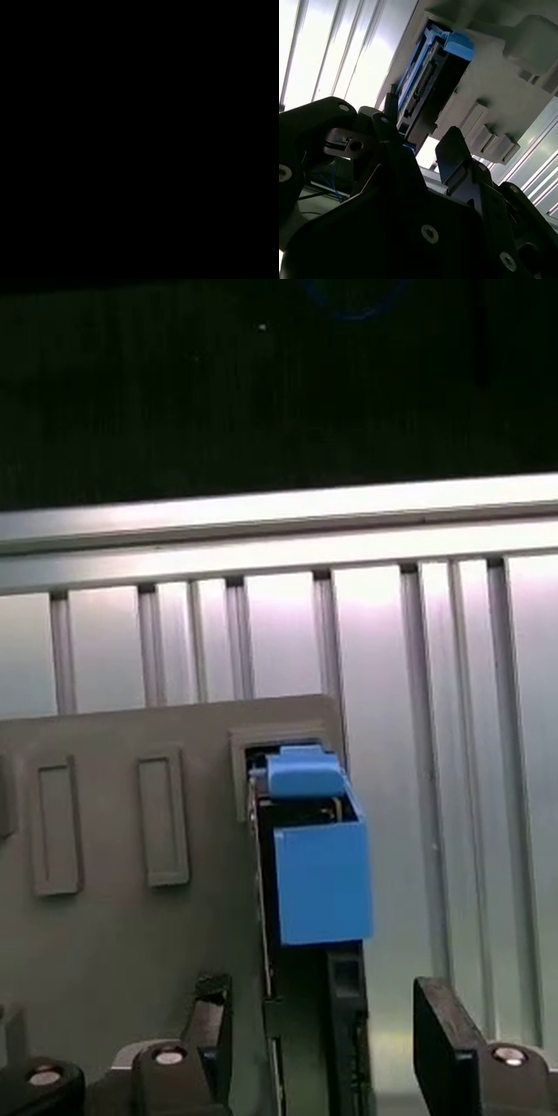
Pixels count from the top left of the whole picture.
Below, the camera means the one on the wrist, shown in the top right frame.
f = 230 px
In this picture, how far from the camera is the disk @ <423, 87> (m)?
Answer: 0.14 meters
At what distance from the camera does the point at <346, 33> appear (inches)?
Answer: 10 inches
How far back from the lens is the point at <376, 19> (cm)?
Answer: 26 centimeters
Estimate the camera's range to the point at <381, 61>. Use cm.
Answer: 28 centimeters
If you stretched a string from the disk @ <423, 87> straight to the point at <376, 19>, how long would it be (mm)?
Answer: 163 millimeters
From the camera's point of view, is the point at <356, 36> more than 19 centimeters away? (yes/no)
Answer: Yes
